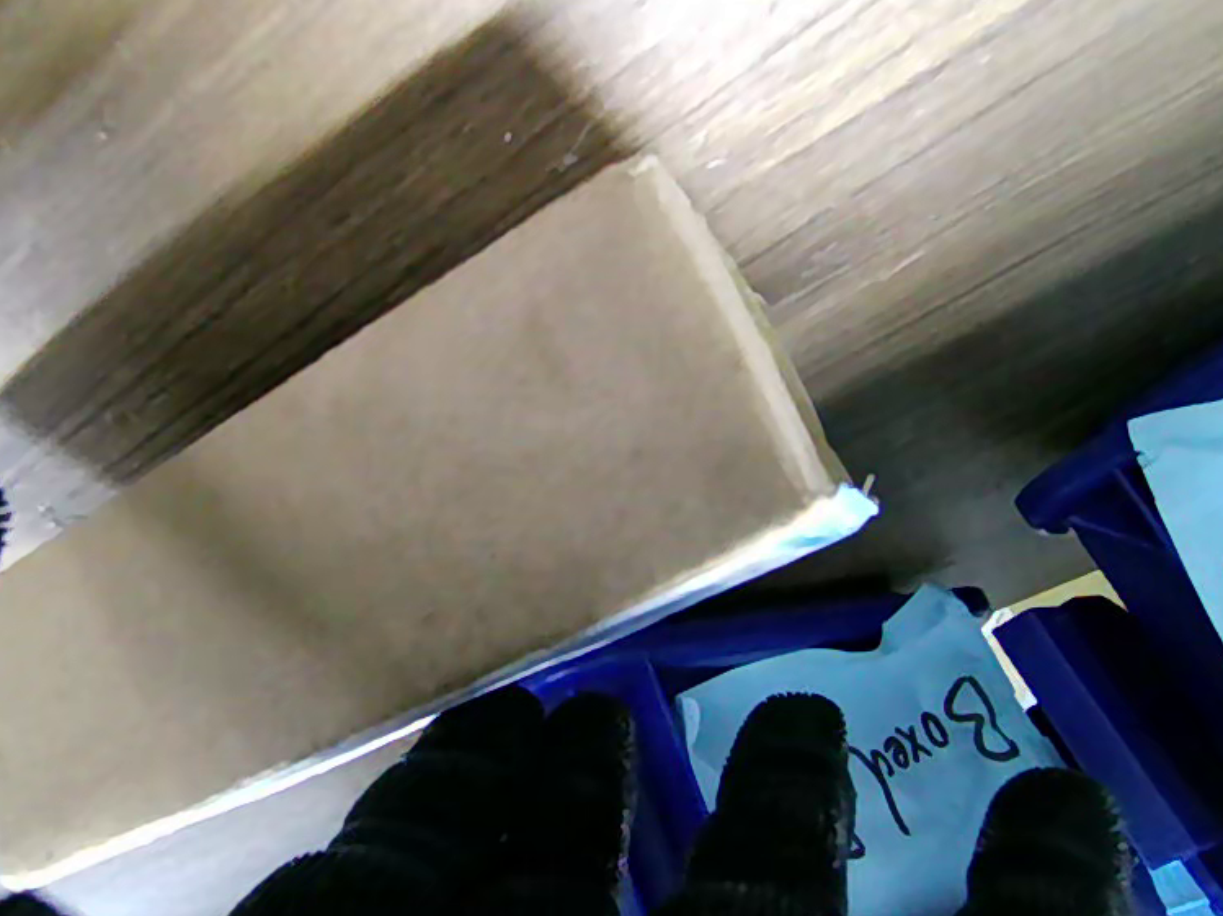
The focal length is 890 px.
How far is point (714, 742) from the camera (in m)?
0.264
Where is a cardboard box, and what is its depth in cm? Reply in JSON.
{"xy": [539, 462], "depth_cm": 10.2}
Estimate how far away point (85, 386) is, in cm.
13.4
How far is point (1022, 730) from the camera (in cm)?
29.5
